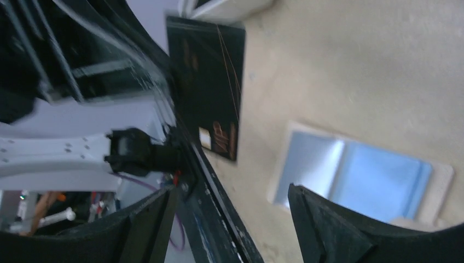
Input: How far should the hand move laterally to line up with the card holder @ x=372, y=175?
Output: Right by 12.8cm
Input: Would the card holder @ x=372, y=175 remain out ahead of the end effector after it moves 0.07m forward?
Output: No
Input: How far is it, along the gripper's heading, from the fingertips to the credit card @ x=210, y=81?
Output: 4.7cm
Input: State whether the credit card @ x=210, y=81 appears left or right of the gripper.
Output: Left
